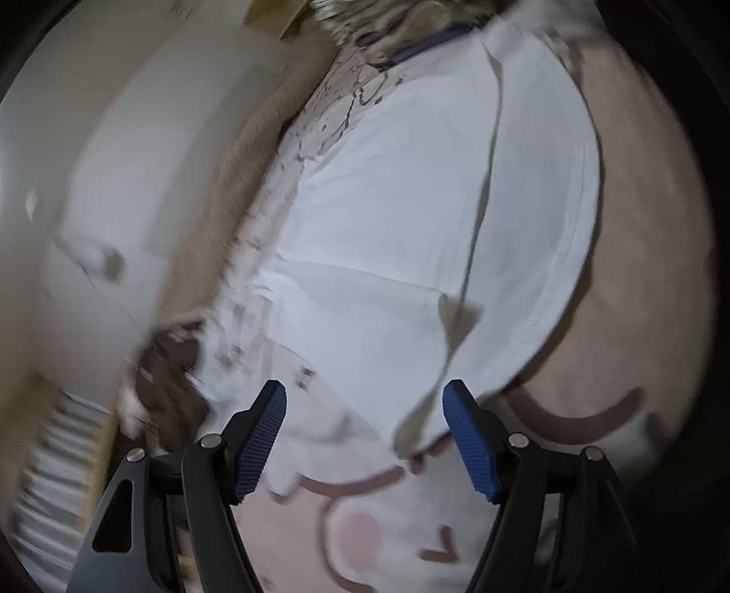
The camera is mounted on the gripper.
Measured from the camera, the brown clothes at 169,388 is 50.8 cm away.
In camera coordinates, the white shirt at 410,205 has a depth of 20.5 cm.
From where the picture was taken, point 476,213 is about 14.9 cm away.
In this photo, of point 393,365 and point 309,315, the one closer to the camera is point 393,365.
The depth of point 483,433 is 7.4 cm.
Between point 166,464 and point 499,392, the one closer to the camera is point 166,464.
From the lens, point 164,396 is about 49.8 cm away.
